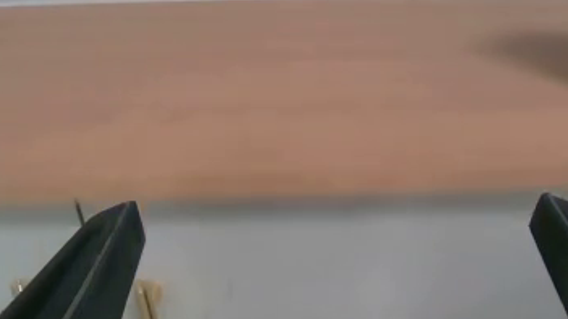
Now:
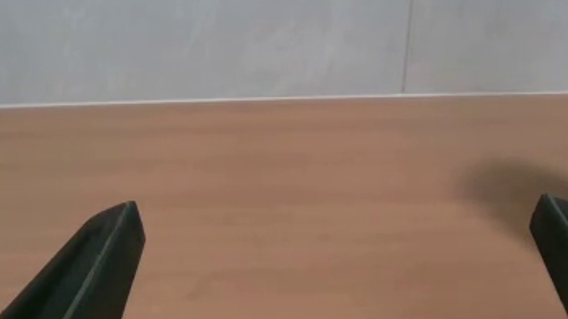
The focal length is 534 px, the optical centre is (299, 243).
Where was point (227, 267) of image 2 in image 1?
[210, 101]
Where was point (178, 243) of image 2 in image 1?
[153, 87]
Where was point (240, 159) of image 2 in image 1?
[230, 34]
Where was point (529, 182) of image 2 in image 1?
[564, 43]
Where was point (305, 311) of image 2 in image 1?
[304, 130]
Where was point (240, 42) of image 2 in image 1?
out of view
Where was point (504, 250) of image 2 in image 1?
[543, 86]
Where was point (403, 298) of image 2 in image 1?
[426, 119]
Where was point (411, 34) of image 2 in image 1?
out of view
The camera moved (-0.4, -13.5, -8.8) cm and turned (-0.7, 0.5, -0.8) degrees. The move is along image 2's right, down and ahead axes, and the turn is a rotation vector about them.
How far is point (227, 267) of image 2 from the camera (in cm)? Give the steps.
Same point in image 1: (210, 101)
Lens distortion: small
With the camera's turn undone = (210, 101) rotated by (0.7, -0.5, 0.8) degrees = (207, 93)
Shift in y = 93 - 267 = -174 px
Pixels from centre = 93 - 243 = -150 px
Depth = (focal length · move down - pixels from centre · move ahead) / shift = (534 · (-13.5) - (-150) · (-8.8)) / (-174) = (-7209 - 1320) / (-174) = -8529 / (-174) = 49.0 cm
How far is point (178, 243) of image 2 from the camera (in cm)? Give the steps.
Same point in image 1: (153, 87)
Lens distortion: small
With the camera's turn undone = (153, 87) rotated by (0.7, -0.5, 0.8) degrees = (150, 77)
Shift in y = 77 - 243 = -166 px
Pixels from centre = 77 - 243 = -166 px
Depth = (focal length · move down - pixels from centre · move ahead) / shift = (534 · (-13.5) - (-166) · (-8.8)) / (-166) = (-7209 - 1460.8) / (-166) = -8669.8 / (-166) = 52.2 cm
